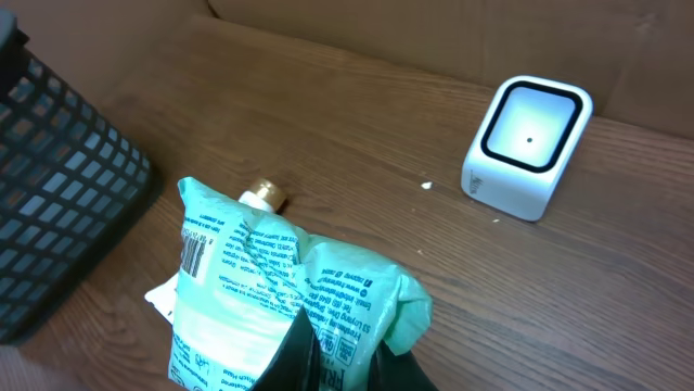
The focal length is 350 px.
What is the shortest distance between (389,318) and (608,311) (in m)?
0.347

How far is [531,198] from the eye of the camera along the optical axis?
1.134 feet

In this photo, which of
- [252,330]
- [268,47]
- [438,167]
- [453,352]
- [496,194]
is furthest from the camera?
[268,47]

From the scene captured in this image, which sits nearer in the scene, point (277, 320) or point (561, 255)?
point (277, 320)

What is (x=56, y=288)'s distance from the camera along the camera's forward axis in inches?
19.88

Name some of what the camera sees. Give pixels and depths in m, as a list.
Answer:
- scanner [529,146]: 0.346 m
- barcode [195,255]: 0.109 m
- packet [260,293]: 0.096 m

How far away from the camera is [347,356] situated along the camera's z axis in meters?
0.074

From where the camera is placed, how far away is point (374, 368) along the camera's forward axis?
67 mm

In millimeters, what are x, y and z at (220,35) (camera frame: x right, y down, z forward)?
(-270, -347, 766)

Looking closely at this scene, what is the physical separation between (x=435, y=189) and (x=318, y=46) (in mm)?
370

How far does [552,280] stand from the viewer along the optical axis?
1.132ft

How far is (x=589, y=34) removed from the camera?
350 millimetres

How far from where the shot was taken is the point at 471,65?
18.88 inches

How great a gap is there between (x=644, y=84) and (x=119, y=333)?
0.689 metres

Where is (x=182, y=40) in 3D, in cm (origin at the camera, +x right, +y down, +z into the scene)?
(-37.2, -35.4, 80.8)

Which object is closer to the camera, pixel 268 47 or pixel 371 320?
pixel 371 320

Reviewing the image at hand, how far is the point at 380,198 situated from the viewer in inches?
17.65

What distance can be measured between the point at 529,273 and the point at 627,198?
0.129m
